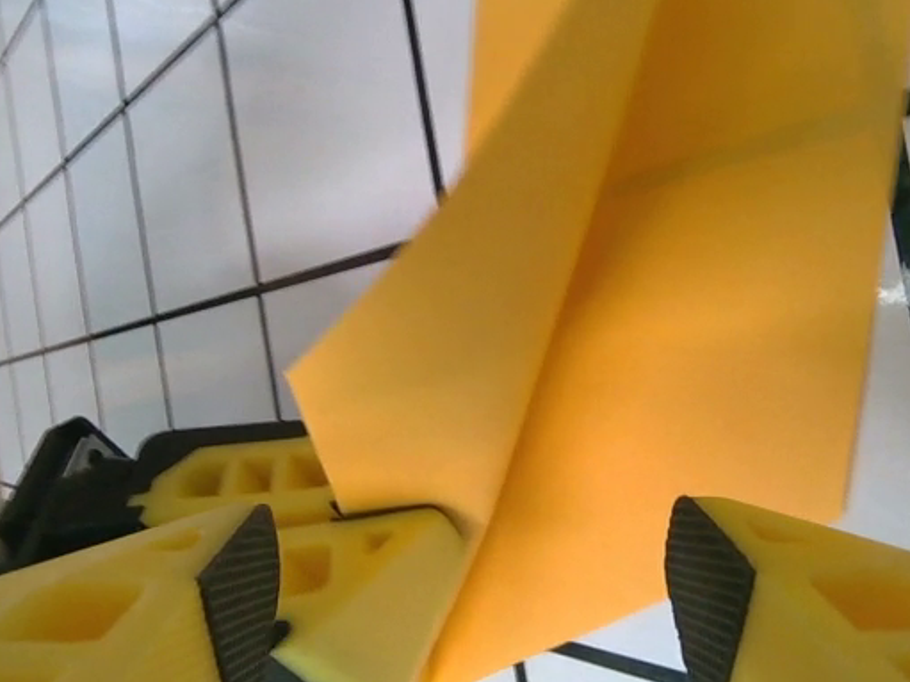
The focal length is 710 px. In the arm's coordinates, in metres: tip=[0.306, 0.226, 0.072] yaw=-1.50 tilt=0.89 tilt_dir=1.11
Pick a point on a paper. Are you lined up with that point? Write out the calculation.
Paper: pixel (622, 324)
Going straight down, the gripper lands at: (696, 443)
Error right in the image ≈ -0.016 m
Error up in the image ≈ 0.021 m
Image right, in the arm's axes = (cos(yaw), sin(yaw)) = (cos(-1.50), sin(-1.50)) = (0.071, -0.997)
Image up, in the arm's axes = (-sin(yaw), cos(yaw)) = (0.997, 0.071)
Move = error right × image right + error up × image up = -0.016 × (0.071, -0.997) + 0.021 × (0.997, 0.071) = (0.020, 0.017) m
New position = tip + move = (0.306, 0.226) + (0.020, 0.017) = (0.326, 0.243) m
Length of the move = √(0.020² + 0.017²) = 0.026 m
Lined up (within 0.02 m)? 0.026 ≥ 0.02, so no
